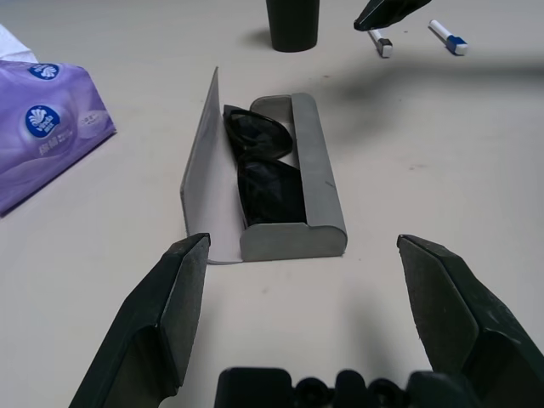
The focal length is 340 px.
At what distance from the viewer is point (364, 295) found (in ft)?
0.537

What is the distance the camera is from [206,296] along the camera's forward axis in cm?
17.2

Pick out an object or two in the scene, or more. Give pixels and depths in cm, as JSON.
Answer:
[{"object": "open grey case", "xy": [319, 183], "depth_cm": 19.3}]

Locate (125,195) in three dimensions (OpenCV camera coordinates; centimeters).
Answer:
(-10.7, -0.9, 23.9)

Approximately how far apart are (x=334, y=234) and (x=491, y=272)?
8.0 cm

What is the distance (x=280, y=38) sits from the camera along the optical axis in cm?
41.0

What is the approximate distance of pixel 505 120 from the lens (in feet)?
0.862

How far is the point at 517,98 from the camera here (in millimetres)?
285

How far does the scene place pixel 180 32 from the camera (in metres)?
0.527

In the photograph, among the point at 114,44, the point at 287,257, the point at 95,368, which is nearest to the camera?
the point at 95,368

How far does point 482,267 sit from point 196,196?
15.4cm

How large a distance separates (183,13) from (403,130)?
546 mm

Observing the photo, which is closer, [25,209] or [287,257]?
[287,257]

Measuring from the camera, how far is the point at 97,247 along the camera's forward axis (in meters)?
0.204

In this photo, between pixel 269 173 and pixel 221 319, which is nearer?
pixel 221 319

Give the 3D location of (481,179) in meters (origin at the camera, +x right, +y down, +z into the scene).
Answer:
(0.136, -0.018, 0.216)

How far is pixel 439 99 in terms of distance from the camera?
297mm

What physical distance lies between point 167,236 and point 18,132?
0.446 ft
